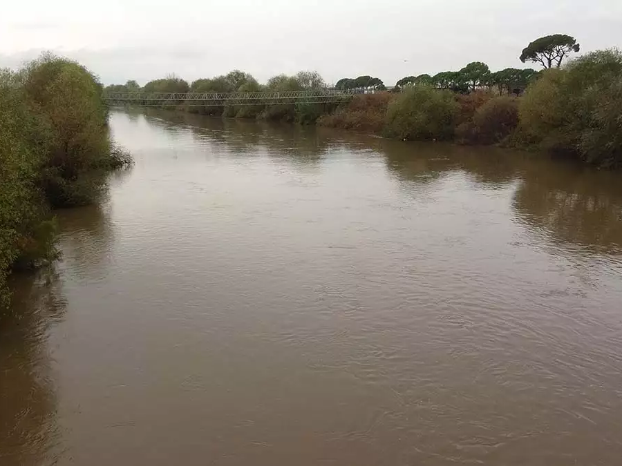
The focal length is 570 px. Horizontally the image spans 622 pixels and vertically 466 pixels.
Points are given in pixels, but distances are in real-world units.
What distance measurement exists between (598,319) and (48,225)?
1542 cm

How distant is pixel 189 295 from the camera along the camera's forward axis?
15288 millimetres

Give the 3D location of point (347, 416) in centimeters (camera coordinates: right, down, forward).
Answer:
(65, 327, 1015)

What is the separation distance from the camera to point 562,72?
42.1m

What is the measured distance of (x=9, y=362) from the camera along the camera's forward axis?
37.6ft

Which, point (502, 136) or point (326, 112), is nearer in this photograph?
point (502, 136)

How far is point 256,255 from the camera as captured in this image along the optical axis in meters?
18.6

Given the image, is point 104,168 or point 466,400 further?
point 104,168

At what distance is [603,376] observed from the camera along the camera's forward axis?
38.5ft

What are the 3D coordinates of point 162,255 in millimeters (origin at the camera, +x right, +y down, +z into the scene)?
(-4911, 752, 18413)

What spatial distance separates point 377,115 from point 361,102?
7258 millimetres

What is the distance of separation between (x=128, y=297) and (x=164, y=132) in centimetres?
5410

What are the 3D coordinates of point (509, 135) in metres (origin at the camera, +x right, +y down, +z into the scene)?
(16.31, -8.03, 47.99)

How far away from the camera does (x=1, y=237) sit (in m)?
12.3

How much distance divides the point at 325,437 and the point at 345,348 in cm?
318

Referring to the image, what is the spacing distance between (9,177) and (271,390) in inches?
300

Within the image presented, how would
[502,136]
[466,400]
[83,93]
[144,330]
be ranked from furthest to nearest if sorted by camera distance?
[502,136] → [83,93] → [144,330] → [466,400]

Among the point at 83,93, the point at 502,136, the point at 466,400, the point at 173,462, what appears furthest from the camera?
the point at 502,136

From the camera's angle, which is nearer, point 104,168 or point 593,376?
point 593,376

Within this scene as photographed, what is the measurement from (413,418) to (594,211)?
1948cm

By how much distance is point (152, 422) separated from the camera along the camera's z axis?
32.1ft

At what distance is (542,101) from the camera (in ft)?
139

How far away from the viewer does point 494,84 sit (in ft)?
248
